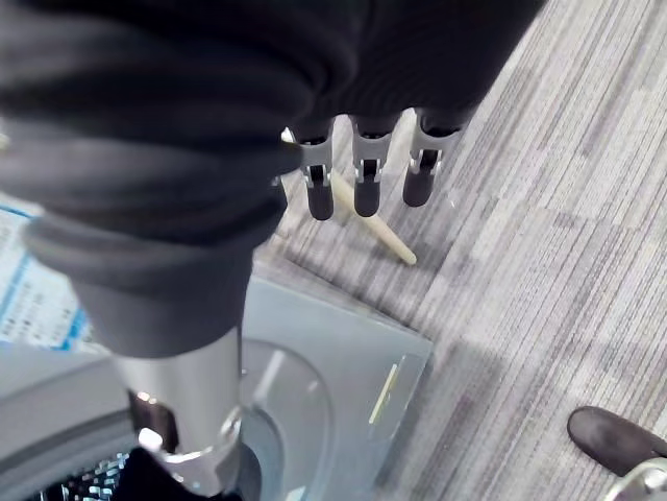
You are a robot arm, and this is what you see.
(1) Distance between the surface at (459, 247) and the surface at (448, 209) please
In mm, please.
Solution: 88 mm
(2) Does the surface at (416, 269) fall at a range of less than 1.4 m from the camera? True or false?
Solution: true
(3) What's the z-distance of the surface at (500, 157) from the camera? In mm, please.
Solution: 631 mm
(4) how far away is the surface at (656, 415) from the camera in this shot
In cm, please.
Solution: 41.3 cm
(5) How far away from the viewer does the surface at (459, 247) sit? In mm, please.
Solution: 616 mm
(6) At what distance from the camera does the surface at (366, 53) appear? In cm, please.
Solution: 6.5 cm
